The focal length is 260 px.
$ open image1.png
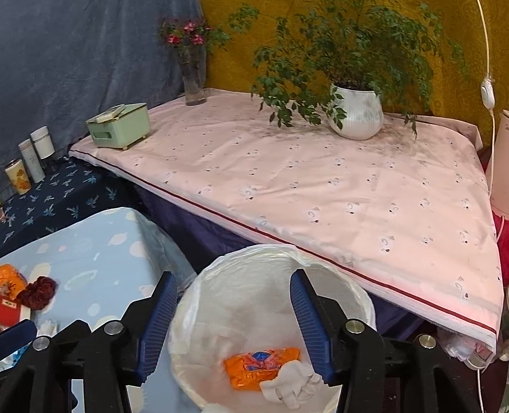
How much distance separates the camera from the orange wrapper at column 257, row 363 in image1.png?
I'd say 0.430 meters.
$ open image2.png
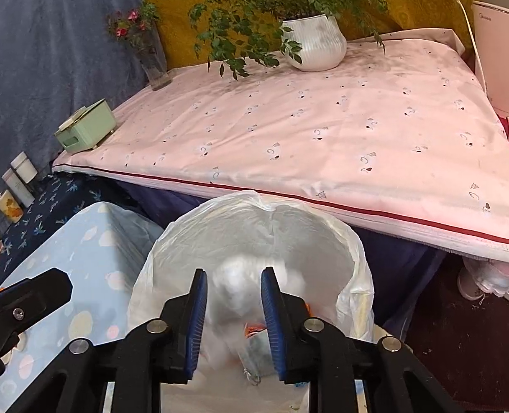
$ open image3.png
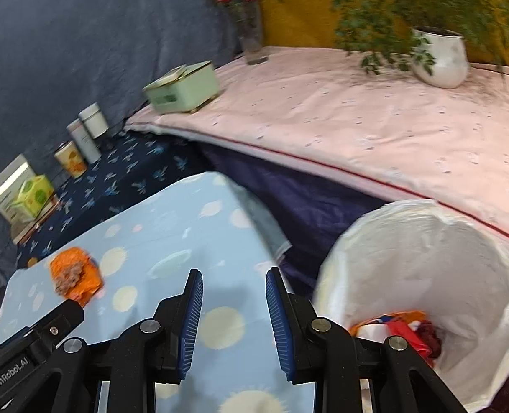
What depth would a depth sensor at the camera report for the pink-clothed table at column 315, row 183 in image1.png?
Close to 0.478 meters.
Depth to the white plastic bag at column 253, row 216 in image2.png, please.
About 0.319 meters from the camera.
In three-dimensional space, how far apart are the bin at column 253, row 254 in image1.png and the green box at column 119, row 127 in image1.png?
About 0.579 meters.
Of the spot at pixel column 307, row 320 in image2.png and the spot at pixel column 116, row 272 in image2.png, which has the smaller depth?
Pretty sure it's the spot at pixel column 307, row 320 in image2.png.
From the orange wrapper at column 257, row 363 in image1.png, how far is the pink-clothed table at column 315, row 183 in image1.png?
My estimate is 0.360 meters.
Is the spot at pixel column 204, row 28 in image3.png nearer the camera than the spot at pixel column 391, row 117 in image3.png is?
Nope
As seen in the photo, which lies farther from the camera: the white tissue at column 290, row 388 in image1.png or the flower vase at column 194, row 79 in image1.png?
It would be the flower vase.
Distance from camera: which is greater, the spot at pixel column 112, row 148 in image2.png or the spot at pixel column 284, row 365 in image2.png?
Farther: the spot at pixel column 112, row 148 in image2.png
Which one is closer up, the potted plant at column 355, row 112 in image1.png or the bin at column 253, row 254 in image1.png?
Pretty sure it's the bin.
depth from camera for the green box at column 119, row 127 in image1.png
Somewhere near 0.664 meters.
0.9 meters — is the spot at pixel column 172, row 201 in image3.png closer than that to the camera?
Yep
